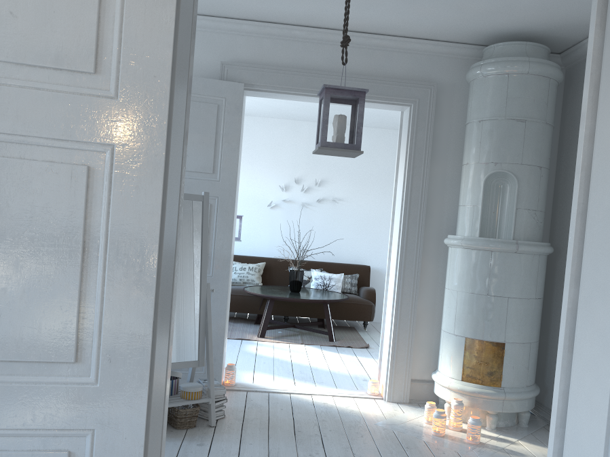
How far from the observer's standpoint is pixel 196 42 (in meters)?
4.61

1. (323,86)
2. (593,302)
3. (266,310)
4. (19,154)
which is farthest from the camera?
(266,310)

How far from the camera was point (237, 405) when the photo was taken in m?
4.28

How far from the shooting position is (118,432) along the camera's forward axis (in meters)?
1.53

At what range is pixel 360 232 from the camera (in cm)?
870

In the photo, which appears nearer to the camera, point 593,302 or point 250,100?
point 593,302

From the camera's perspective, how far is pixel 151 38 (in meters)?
1.52

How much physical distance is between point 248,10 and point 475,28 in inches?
63.4

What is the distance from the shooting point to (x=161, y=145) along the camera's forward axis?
5.03 ft

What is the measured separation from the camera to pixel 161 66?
1.53 metres

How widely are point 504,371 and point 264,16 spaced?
3.05m

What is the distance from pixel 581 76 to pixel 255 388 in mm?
3442

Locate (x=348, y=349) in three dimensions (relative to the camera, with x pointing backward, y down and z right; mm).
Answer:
(-6598, 1339, 480)

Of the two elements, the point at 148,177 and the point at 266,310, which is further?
the point at 266,310

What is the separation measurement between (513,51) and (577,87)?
2.27 feet

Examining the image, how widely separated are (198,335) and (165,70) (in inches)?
103

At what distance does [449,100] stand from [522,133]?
755 millimetres

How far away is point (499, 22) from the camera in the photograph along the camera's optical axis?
4.12 m

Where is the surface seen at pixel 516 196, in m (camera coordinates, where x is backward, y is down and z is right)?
(-4.16, -0.22, 1.47)

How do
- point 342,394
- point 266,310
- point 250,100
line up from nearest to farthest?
point 342,394 < point 266,310 < point 250,100

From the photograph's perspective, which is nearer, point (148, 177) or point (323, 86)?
point (148, 177)

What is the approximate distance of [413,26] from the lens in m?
4.36

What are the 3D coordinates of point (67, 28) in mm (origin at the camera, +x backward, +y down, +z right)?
(-1482, -484, -573)
